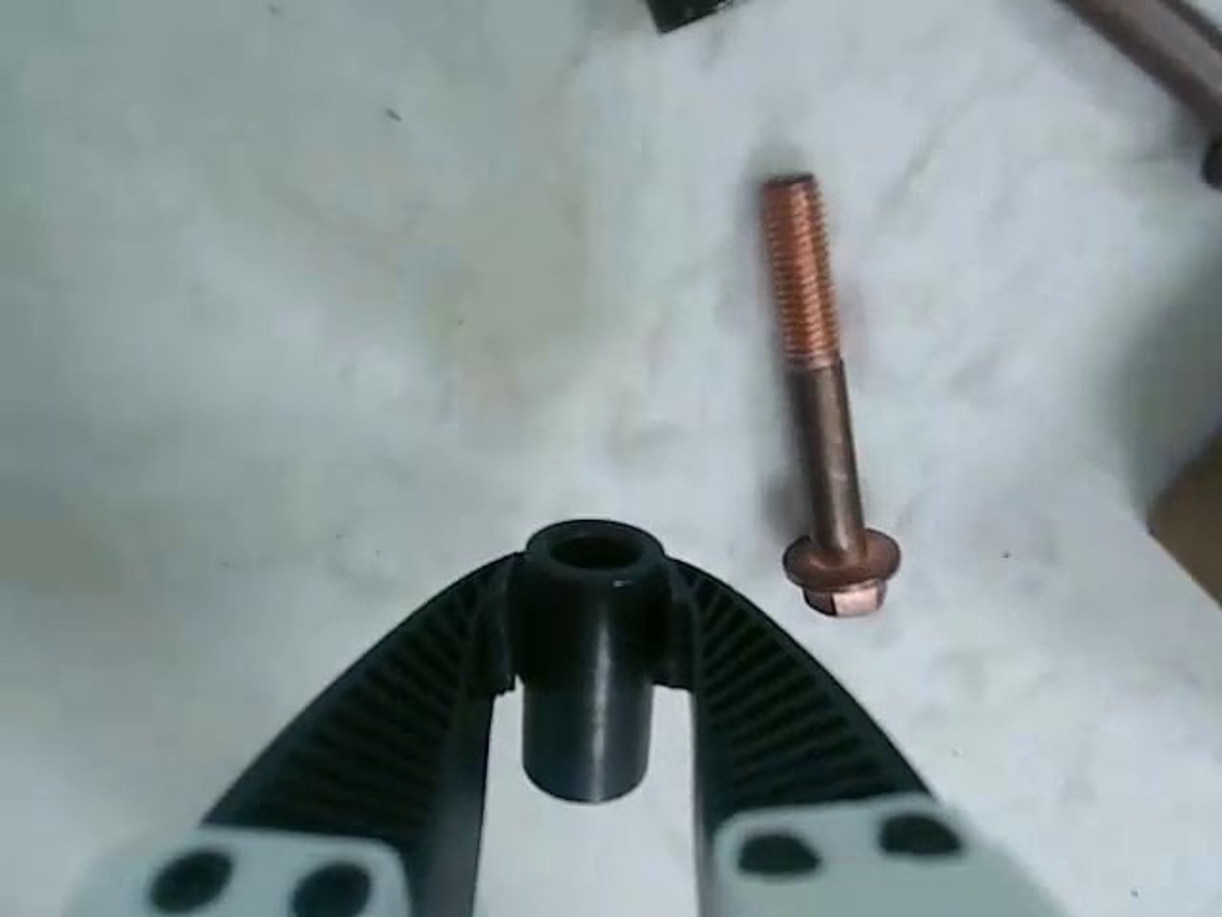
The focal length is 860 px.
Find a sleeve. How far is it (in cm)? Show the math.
Location: (594, 698)
Endpoints: (594, 519), (606, 802)
Apparent size = sqrt((606 - 594)^2 + (802 - 519)^2) = 283 px
Physical size ≈ 4.2 cm
Distance from the camera = focal length * physical size / apparent size = 860 * 4.2 / 283 = 12.8 cm
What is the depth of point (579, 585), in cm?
11.7
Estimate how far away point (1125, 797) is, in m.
0.18
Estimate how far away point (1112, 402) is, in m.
0.15
